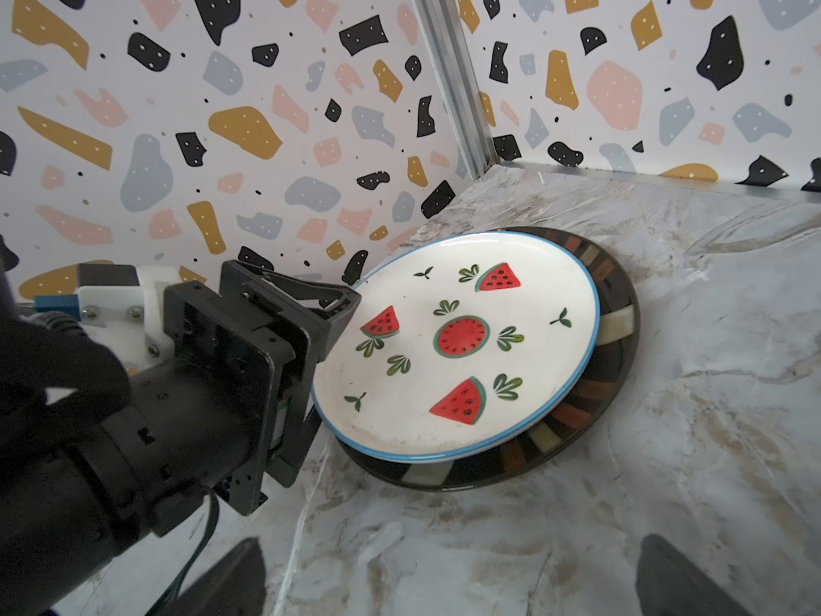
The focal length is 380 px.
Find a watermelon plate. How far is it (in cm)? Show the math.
Position in the image: (464, 337)
Edge pixels: (436, 345), (488, 328)
Size in pixels = sqrt((488 - 436)**2 + (345 - 328)**2) = 55 px
True size ~ 4.0 cm
Distance = focal length * true size / size in pixels = 380 * 4.0 / 55 = 27.6 cm
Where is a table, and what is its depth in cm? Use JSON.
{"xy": [800, 355], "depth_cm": 20.5}
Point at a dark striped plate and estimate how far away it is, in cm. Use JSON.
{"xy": [611, 330], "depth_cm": 23.2}
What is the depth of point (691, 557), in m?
0.17
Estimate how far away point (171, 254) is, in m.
0.38
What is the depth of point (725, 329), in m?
0.23
